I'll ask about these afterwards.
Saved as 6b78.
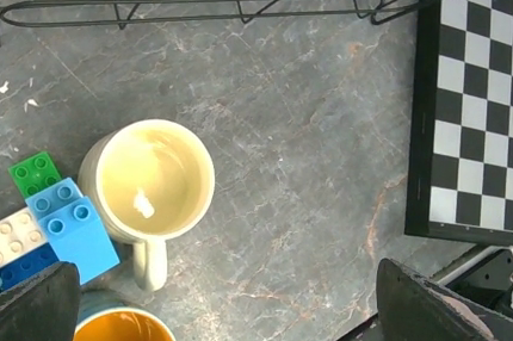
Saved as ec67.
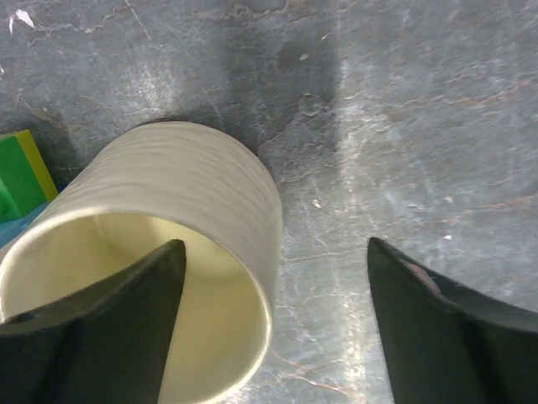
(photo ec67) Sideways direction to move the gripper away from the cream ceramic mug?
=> right
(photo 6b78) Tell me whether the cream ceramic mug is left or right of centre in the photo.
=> left
